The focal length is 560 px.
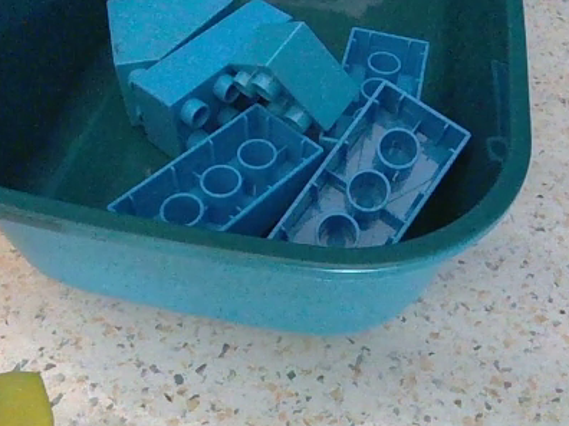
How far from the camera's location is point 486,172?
14.4cm

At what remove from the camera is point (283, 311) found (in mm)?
147

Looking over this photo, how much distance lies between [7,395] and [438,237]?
83 mm

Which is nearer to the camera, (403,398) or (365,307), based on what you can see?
(365,307)

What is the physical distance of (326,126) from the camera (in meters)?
0.187

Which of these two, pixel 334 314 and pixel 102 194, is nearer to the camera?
pixel 334 314

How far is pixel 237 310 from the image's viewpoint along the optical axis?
154 mm

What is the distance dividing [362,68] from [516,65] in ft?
0.258

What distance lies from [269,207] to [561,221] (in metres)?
0.109

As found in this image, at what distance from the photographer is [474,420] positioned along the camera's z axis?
0.527 feet

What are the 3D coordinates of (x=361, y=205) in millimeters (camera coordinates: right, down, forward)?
(23, -2, 170)

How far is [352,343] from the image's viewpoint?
0.175m

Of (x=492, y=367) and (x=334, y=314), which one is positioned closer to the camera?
(x=334, y=314)

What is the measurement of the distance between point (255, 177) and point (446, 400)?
9.0 centimetres

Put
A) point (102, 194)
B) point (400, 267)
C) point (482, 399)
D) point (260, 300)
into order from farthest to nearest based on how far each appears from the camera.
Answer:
point (102, 194), point (482, 399), point (260, 300), point (400, 267)

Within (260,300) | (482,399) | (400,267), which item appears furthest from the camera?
(482,399)

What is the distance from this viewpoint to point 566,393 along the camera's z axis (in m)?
0.165

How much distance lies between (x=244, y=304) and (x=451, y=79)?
0.131 metres

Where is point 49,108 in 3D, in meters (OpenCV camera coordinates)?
(-0.084, -0.038, 0.205)

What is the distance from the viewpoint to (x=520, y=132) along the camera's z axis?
0.136 metres

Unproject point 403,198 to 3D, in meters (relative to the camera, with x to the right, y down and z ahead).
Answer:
(0.036, -0.004, 0.167)

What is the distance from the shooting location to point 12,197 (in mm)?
123

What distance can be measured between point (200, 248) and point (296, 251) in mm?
20
